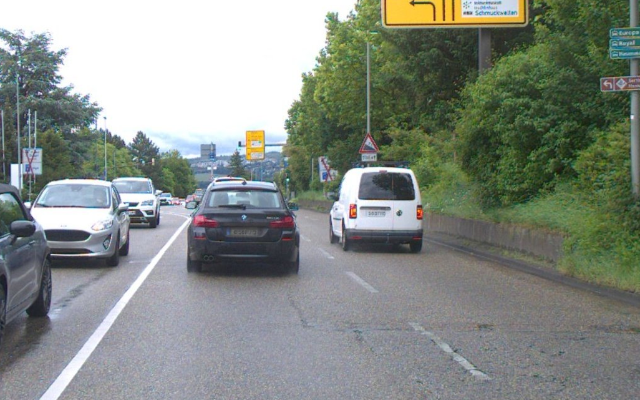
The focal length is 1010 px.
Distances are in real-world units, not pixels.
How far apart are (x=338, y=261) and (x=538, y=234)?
4.17 m

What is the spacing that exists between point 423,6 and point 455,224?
5.58 metres

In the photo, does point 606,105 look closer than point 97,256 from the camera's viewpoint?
No

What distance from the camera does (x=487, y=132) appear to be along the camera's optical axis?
2332 cm

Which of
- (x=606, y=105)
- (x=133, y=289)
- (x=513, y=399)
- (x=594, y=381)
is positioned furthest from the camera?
(x=606, y=105)

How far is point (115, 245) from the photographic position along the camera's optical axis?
1731cm

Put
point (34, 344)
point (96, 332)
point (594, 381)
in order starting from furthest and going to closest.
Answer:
1. point (96, 332)
2. point (34, 344)
3. point (594, 381)

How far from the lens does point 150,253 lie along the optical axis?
1963 centimetres

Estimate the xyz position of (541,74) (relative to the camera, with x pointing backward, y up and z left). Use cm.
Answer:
(-2071, 243, -448)

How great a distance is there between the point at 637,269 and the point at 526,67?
7721 millimetres

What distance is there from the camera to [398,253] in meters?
20.4

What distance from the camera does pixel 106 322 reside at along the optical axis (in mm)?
10174

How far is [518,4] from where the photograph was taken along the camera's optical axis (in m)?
25.1

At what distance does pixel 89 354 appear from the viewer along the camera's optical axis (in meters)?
8.44

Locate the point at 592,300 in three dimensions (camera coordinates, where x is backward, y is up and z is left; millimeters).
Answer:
(-12977, -1206, -3430)

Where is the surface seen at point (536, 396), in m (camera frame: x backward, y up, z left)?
(-7.12, -1.30, -1.50)

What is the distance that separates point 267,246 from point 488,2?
1216 centimetres

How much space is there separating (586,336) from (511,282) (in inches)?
203

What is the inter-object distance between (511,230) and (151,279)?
9350mm

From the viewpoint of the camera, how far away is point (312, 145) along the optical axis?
6917cm

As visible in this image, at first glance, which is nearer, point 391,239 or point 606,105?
point 606,105

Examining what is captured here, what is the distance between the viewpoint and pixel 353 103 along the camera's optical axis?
50.8m

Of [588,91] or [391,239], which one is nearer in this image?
[588,91]
